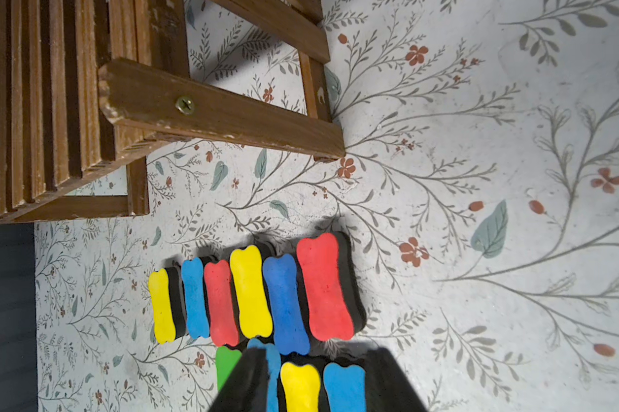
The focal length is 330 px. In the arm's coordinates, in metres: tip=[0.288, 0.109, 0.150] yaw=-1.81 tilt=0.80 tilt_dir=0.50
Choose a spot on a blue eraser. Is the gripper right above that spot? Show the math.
Blue eraser: at (279, 269)
Going straight down, the gripper lands at: (450, 279)
Error right in the image ~ -0.125 m
Error up in the image ~ -0.003 m
Image right, in the arm's axes = (cos(yaw), sin(yaw)) = (cos(-1.81), sin(-1.81)) = (-0.237, -0.972)
Image up, in the arm's axes = (-sin(yaw), cos(yaw)) = (0.972, -0.237)
Move = error right * image right + error up * image up = -0.125 * (-0.237, -0.972) + (-0.003) * (0.972, -0.237) = (0.027, 0.122) m
New position = tip + move = (0.288, 0.109) + (0.027, 0.122) = (0.315, 0.231) m
Distance to move = sqrt(0.027**2 + 0.122**2) = 0.125 m
Lined up (within 0.02 m)? 0.125 >= 0.02, so no
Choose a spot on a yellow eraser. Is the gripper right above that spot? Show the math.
Yellow eraser: at (256, 322)
Going straight down, the gripper lands at: (450, 279)
Error right in the image ~ -0.152 m
Error up in the image ~ -0.047 m
Image right, in the arm's axes = (cos(yaw), sin(yaw)) = (cos(-1.81), sin(-1.81)) = (-0.237, -0.972)
Image up, in the arm's axes = (-sin(yaw), cos(yaw)) = (0.972, -0.237)
Move = error right * image right + error up * image up = -0.152 * (-0.237, -0.972) + (-0.047) * (0.972, -0.237) = (-0.010, 0.159) m
New position = tip + move = (0.288, 0.109) + (-0.010, 0.159) = (0.278, 0.268) m
Distance to move = sqrt((-0.010)**2 + 0.159**2) = 0.159 m
Lined up (within 0.02 m)? 0.159 >= 0.02, so no
